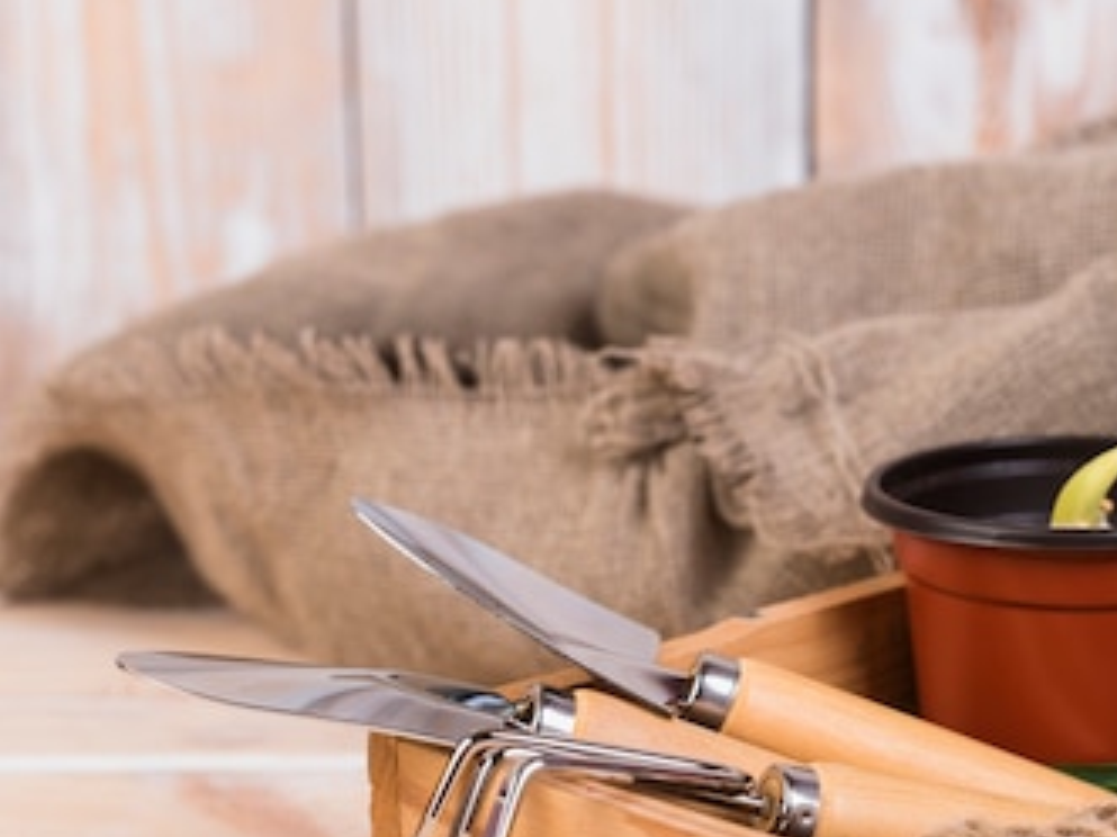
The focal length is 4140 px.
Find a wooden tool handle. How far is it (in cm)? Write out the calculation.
Pixel: (885, 740)
Edges: (733, 700), (1101, 798)
Apparent span = √((1101 - 733)² + (798 - 700)²) = 381 px
Physical span ≈ 9.2 cm
Depth = focal length × physical span / apparent span = 4140 × 9.2 / 381 = 100.0 cm
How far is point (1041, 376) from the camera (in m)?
1.181
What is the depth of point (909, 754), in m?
0.994
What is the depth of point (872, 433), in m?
1.191
